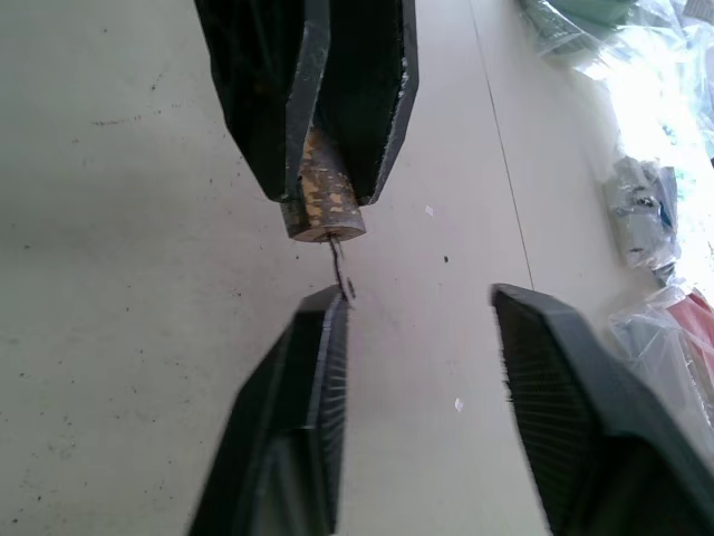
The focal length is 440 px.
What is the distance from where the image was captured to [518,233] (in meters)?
0.286

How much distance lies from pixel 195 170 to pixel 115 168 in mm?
24

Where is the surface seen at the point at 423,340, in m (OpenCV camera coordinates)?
(0.031, 0.032, 0.196)

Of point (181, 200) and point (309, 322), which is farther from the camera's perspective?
point (181, 200)

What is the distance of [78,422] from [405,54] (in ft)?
0.366

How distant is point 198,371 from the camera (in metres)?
0.124

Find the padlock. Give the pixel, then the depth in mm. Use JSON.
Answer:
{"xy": [324, 211], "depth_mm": 91}

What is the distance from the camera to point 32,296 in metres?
0.103

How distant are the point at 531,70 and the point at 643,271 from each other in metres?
0.212

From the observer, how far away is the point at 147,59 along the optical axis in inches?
5.52

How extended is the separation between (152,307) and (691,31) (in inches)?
21.91

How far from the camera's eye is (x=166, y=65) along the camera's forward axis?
0.474 feet

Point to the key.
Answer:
(339, 269)

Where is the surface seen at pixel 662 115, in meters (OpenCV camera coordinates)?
(0.323, -0.159, 0.455)

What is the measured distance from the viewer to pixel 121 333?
0.114 meters

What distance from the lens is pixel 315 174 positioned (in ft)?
0.308

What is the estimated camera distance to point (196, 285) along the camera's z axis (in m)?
0.131

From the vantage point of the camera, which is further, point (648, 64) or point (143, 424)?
point (648, 64)

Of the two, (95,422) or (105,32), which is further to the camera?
(105,32)
